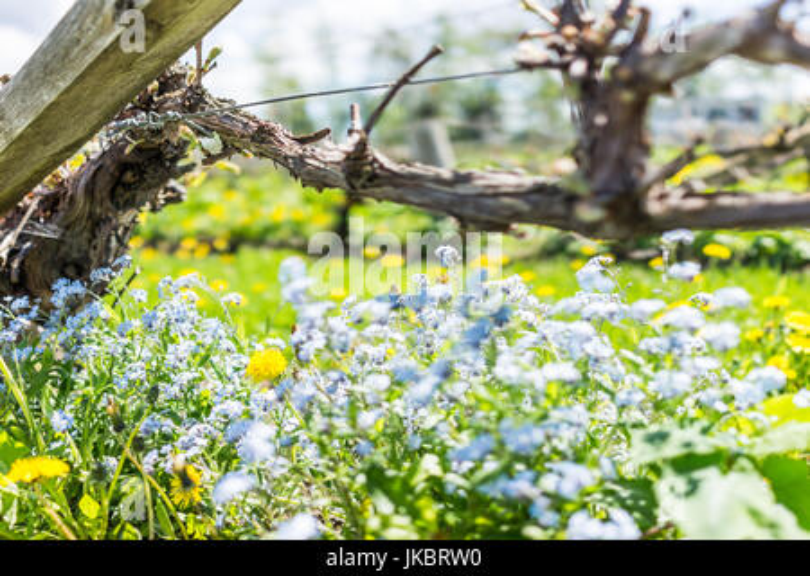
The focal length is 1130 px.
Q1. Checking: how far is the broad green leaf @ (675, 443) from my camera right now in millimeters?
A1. ~789 mm.

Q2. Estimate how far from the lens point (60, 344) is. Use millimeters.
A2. ~1152 mm.

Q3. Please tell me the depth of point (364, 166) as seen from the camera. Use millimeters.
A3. ~851 mm.

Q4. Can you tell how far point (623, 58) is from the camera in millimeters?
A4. ~737 mm.

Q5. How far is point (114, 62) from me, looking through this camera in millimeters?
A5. ~945 mm.

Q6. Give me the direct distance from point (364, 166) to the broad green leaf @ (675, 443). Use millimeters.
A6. ~304 mm.

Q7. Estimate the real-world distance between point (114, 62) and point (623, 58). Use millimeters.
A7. ~441 mm.

